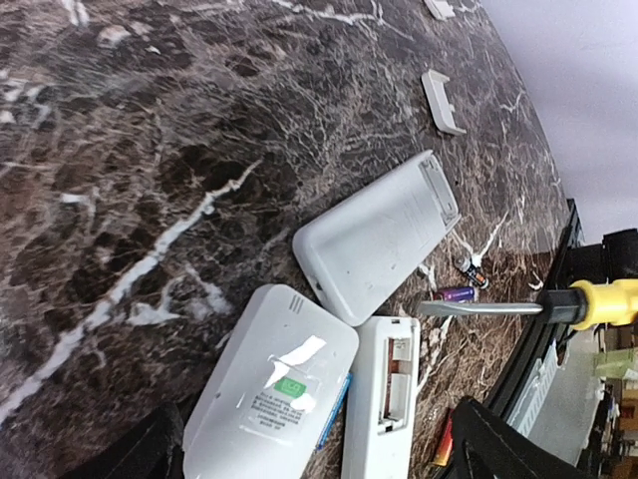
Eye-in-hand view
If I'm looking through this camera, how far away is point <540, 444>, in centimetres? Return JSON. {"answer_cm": 32.3}
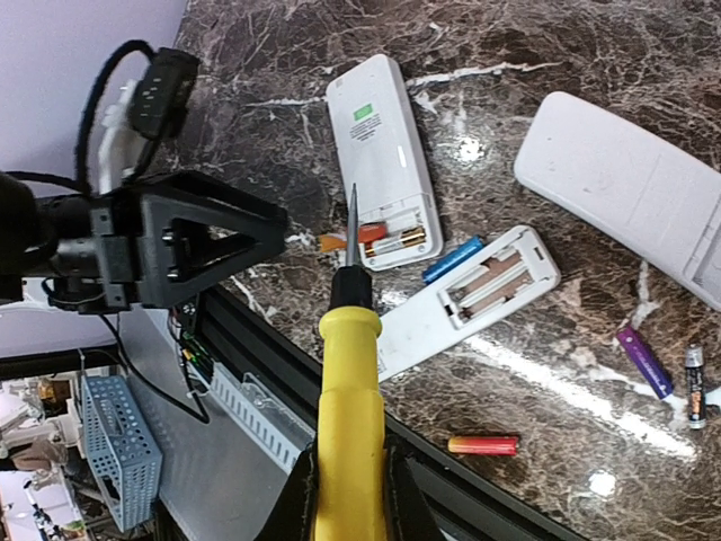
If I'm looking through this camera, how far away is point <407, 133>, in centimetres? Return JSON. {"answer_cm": 21.6}
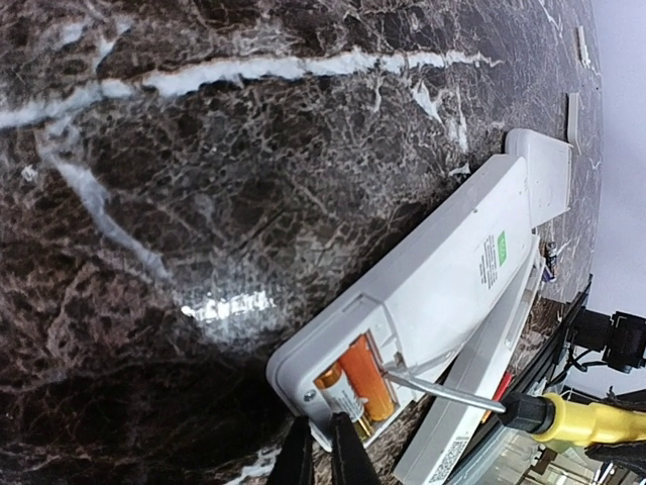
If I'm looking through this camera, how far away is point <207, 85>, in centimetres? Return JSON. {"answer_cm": 6.7}
